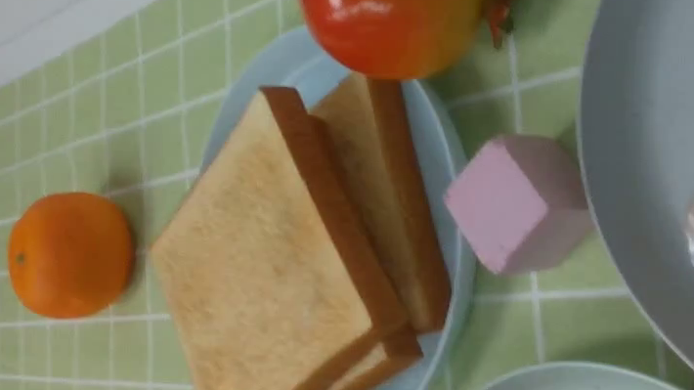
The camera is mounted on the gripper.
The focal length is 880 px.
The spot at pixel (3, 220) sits 72 cm from the camera.
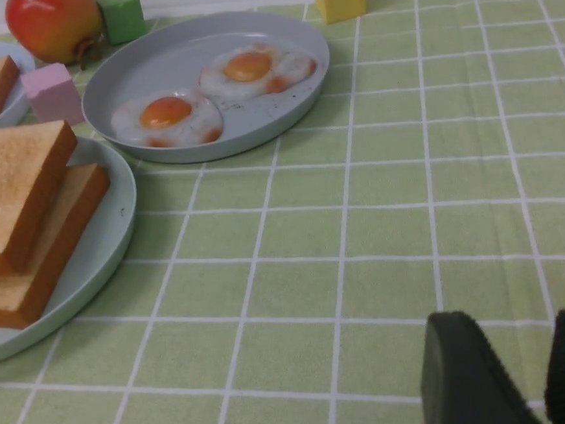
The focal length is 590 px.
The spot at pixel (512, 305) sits 28 cm from the camera.
